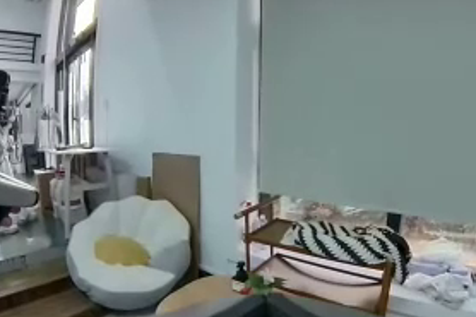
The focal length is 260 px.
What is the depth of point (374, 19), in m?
1.241
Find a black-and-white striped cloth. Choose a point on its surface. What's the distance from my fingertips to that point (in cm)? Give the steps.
Where the fingertips would meet: pixel (256, 294), depth ≈ 10.7 cm
Black-and-white striped cloth: pixel (363, 245), depth ≈ 94.4 cm
Forward = object depth - fingertip depth = 94.4 - 10.7 = 83.7 cm
Right of the fingertips ≈ 35.4 cm
Down from the fingertips ≈ 22.9 cm
Straight-line distance = √(forward² + right² + down²) = √(83.7² + 35.4² + 22.9²) = 93.7 cm
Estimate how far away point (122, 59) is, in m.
2.308
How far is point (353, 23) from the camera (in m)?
1.303
